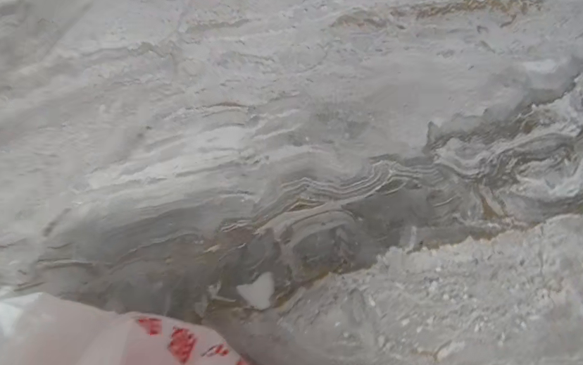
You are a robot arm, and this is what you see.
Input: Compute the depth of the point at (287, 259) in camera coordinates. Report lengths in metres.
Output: 0.270 m
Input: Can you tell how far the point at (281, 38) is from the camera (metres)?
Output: 0.315 m
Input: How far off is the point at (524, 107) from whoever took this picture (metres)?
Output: 0.267 m
